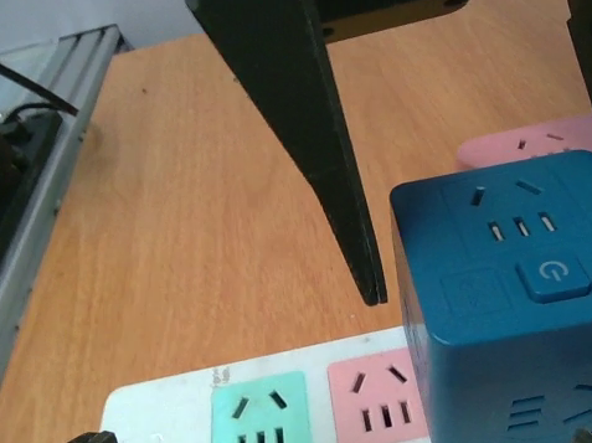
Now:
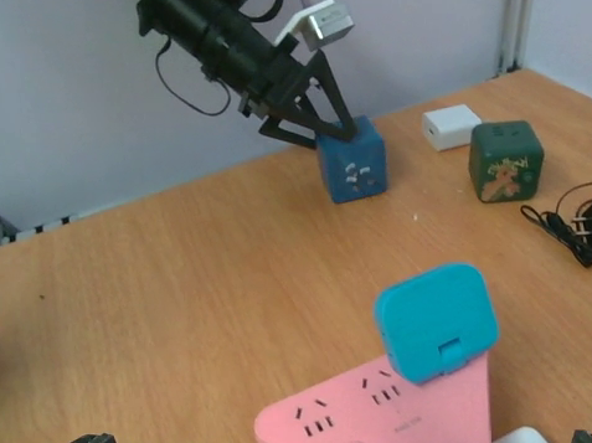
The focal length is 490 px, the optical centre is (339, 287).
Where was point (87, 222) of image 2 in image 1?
[199, 36]
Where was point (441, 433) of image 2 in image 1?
hidden
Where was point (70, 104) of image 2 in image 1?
out of view
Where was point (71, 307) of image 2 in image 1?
[168, 98]
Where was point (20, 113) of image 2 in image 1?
out of view
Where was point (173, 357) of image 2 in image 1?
[257, 141]
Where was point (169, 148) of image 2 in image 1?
out of view
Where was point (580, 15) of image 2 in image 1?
out of view
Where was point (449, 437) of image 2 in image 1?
hidden
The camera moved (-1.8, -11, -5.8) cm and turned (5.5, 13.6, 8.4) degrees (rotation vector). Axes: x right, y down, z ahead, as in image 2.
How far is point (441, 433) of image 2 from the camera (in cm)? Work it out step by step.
Same point in image 1: hidden, so can't triangulate
Depth by eye ≈ 25.3 cm
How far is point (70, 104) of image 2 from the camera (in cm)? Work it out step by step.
Same point in image 1: out of view, so can't triangulate
Depth by eye ≈ 53.2 cm
